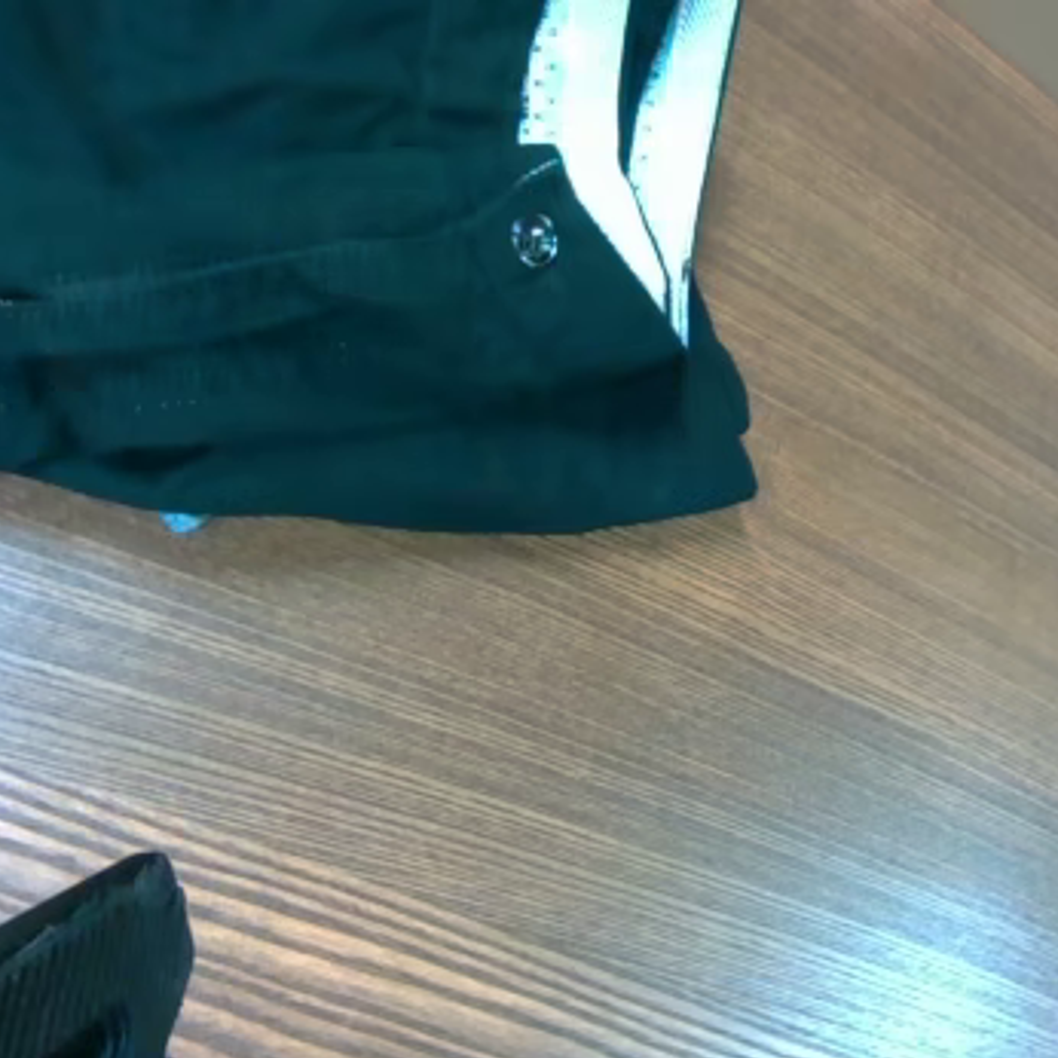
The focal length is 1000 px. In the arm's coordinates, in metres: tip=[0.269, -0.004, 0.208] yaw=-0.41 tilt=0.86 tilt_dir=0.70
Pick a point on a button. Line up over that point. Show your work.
Button: pixel (533, 233)
Going straight down, the gripper lands at: (315, 864)
Gap right in the picture: about 0.029 m
Gap up in the picture: about 0.170 m
Picture right, in the arm's axes = (cos(yaw), sin(yaw)) = (cos(-0.41), sin(-0.41)) = (0.917, -0.399)
Picture up, in the arm's axes = (-sin(yaw), cos(yaw)) = (0.399, 0.917)
Move = gap right * picture right + gap up * picture up = 0.029 * (0.917, -0.399) + 0.170 * (0.399, 0.917) = (0.094, 0.144) m
Goal = tip + move = (0.269, -0.004) + (0.094, 0.144) = (0.363, 0.140) m
Distance to move = sqrt(0.094^2 + 0.144^2) = 0.172 m
Lined up before moving (within 0.02 m)? 0.172 >= 0.02, so no
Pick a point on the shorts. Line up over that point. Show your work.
Shorts: pixel (200, 273)
Going straight down, the gripper lands at: (315, 864)
Gap right in the picture: about -0.052 m
Gap up in the picture: about 0.131 m
Picture right, in the arm's axes = (cos(yaw), sin(yaw)) = (cos(-0.41), sin(-0.41)) = (0.917, -0.399)
Picture up, in the arm's axes = (-sin(yaw), cos(yaw)) = (0.399, 0.917)
Move = gap right * picture right + gap up * picture up = -0.052 * (0.917, -0.399) + 0.131 * (0.399, 0.917) = (0.005, 0.141) m
Goal = tip + move = (0.269, -0.004) + (0.005, 0.141) = (0.274, 0.137) m
Distance to move = sqrt(0.005^2 + 0.141^2) = 0.141 m
Lined up before moving (within 0.02 m)? 0.141 >= 0.02, so no
